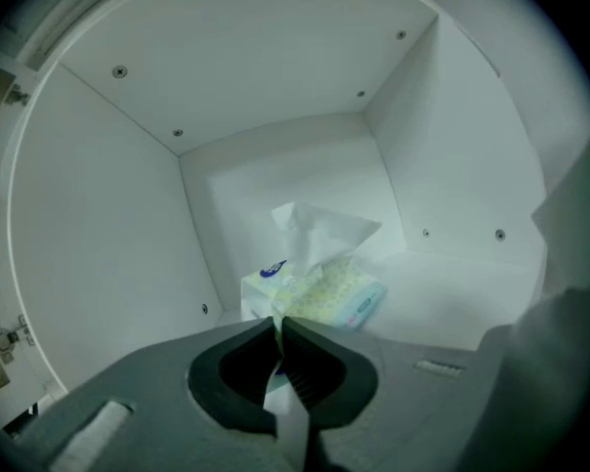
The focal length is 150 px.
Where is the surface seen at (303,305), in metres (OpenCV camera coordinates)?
(0.008, 0.055, 0.117)

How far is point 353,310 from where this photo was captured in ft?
0.425

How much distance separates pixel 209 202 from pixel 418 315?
1.090 feet

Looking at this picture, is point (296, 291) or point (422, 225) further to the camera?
point (422, 225)

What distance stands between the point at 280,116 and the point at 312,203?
0.169m

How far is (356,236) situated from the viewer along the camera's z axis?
0.440ft

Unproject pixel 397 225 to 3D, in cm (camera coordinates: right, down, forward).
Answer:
(21.1, -2.2, 29.0)

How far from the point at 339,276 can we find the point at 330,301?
0.024m

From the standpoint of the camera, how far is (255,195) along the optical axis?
0.828 feet

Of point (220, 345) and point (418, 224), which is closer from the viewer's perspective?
point (220, 345)

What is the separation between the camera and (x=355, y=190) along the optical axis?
0.277m

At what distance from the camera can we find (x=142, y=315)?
8.6cm

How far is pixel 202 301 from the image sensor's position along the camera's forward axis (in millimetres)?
190

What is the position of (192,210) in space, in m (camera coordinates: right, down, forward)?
(-0.180, -0.047, 0.237)

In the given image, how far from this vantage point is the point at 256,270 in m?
0.256

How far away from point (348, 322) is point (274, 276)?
0.079 meters

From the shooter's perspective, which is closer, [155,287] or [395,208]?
[155,287]

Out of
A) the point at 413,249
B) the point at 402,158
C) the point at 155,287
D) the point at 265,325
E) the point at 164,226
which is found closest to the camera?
the point at 265,325

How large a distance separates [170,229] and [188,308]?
0.347 ft

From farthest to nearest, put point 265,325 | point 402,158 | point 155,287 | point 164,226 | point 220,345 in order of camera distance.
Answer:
point 402,158 → point 164,226 → point 155,287 → point 265,325 → point 220,345

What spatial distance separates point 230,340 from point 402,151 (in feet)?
1.139

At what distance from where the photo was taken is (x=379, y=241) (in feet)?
0.939

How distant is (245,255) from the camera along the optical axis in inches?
9.97
